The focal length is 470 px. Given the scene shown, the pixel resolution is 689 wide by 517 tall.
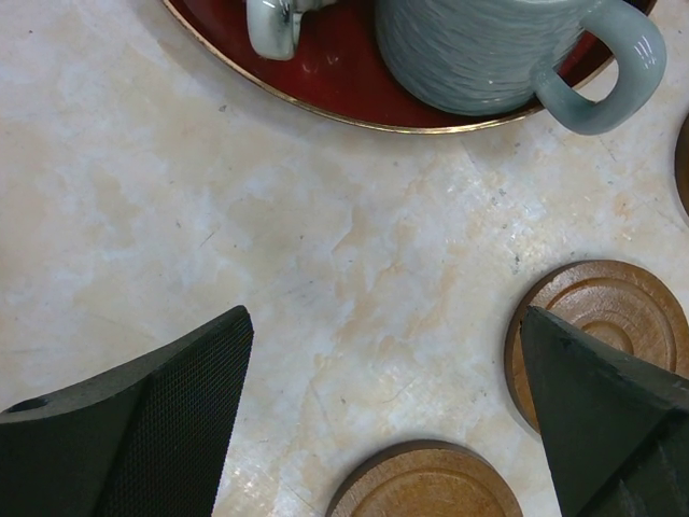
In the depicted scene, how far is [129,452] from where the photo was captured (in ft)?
0.262

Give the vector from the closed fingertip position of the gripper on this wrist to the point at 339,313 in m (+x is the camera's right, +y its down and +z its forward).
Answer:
(-0.015, 0.010, 0.098)

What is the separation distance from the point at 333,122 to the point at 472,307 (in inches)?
4.92

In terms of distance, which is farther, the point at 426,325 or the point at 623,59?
the point at 426,325

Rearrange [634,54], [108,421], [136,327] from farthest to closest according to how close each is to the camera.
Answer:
[136,327]
[634,54]
[108,421]

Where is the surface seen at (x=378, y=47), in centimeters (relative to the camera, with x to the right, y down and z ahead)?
(1.8, -11.1, 24.4)

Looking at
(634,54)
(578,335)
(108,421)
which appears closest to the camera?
(108,421)

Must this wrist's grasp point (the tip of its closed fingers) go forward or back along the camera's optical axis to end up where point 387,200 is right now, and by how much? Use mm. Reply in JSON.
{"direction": "forward", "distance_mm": 101}

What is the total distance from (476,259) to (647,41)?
0.127 m

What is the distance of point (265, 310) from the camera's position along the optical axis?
24.5 centimetres

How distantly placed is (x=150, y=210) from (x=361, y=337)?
12.5 centimetres

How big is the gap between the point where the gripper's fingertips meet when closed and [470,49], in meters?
0.116

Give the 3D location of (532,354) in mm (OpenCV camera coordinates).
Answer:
(56, 29, 133)

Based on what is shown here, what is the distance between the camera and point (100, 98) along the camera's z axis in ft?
0.795

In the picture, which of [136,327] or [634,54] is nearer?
[634,54]

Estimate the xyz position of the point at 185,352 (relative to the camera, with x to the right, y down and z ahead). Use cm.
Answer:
(-3.4, 2.1, 10.5)

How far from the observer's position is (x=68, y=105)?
0.241 m

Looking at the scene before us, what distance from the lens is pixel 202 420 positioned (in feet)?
0.364

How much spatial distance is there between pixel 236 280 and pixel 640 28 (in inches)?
8.15

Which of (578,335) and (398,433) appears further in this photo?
(398,433)

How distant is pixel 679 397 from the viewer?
0.238 ft

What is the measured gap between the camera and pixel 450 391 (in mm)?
249

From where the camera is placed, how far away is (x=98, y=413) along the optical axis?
0.072 meters

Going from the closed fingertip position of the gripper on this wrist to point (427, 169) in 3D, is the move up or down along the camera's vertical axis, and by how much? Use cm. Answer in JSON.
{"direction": "up", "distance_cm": 6.8}

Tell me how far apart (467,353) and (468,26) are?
0.162 meters

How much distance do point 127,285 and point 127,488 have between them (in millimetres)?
178

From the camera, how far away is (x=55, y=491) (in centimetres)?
6.4
